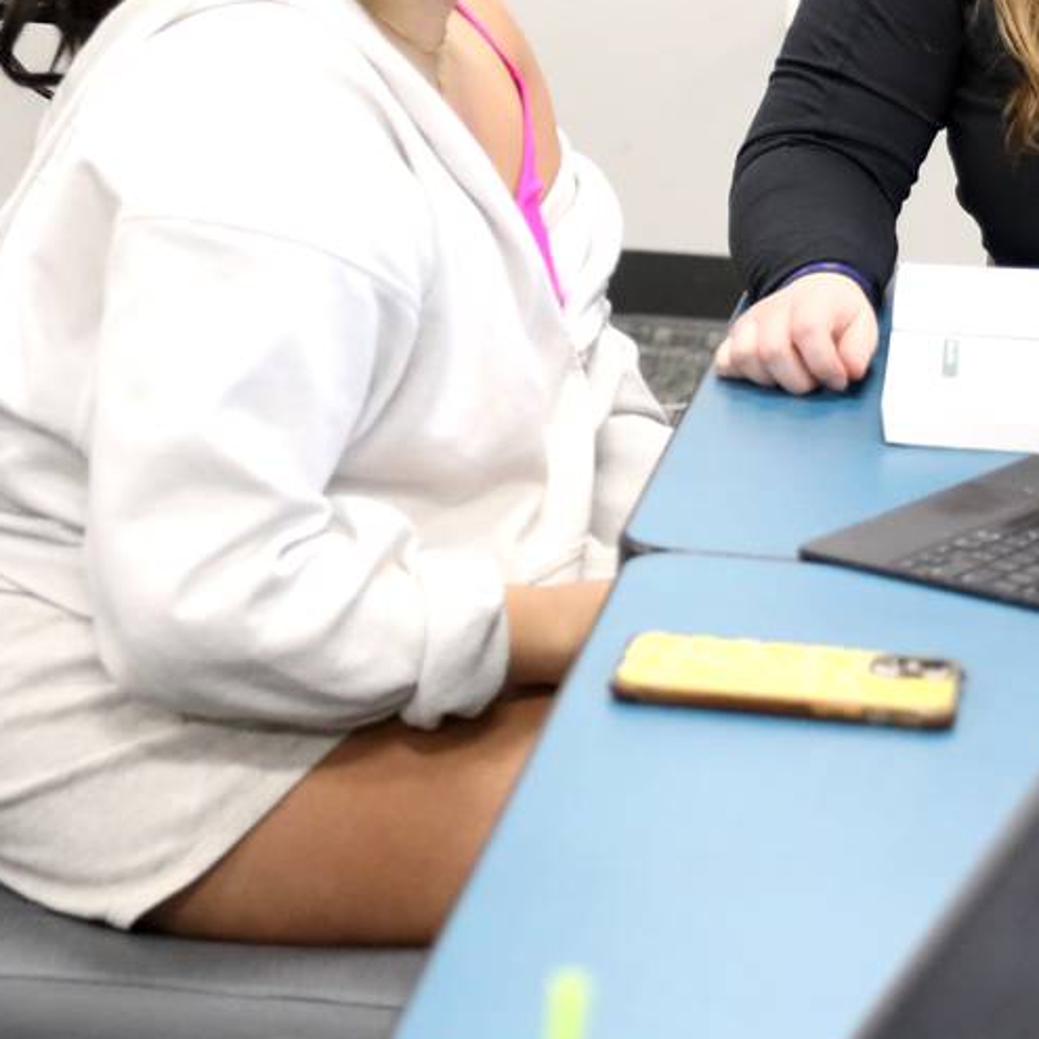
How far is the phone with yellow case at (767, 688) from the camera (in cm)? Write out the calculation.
Edges: (617, 663), (960, 697)
True span ≈ 15.1 cm
Span in the image = √((960 - 617)² + (697 - 663)²) = 345 px
Focal length ≈ 3130 px
Distance from the camera = focal length · true span / span in the image = 3130 · 15.1 / 345 = 137.0 cm
